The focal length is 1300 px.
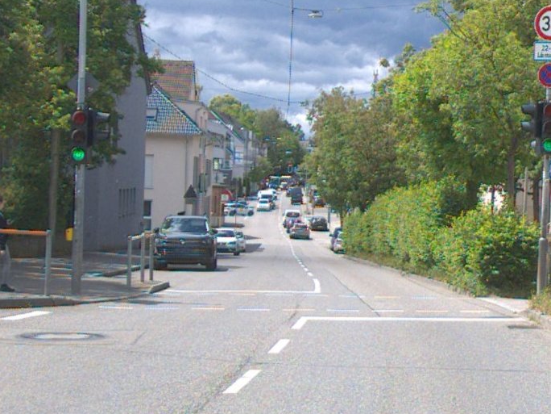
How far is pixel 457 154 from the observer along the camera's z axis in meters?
32.2

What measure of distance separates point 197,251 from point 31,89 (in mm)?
6707

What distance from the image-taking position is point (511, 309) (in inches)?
830

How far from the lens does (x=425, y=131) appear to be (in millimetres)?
33264

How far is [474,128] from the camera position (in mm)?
27639

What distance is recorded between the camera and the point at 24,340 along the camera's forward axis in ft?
51.5

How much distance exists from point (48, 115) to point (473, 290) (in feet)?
60.2

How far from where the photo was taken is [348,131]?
63945 millimetres

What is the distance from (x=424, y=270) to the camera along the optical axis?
36574 millimetres

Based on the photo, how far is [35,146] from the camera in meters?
45.7

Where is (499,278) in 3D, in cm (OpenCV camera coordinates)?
(438, 133, 2522)

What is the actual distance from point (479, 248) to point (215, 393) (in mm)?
15167

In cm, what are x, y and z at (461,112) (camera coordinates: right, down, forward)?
(392, -191, 2733)

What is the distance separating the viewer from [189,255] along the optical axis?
39332mm

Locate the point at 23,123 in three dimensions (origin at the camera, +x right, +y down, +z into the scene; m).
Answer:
(-7.61, -2.45, 41.19)
